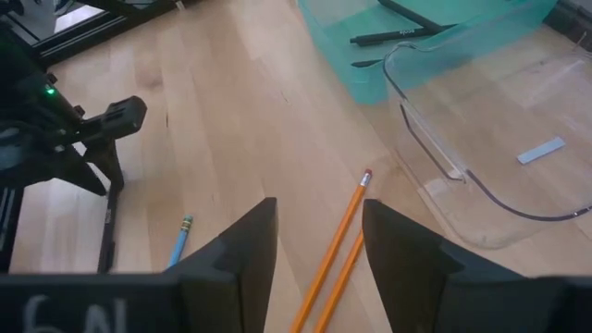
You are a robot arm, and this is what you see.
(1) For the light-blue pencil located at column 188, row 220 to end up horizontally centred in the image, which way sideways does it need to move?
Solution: right
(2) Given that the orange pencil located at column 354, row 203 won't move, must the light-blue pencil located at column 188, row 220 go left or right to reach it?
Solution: right
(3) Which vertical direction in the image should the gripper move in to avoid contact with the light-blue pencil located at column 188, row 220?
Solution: up
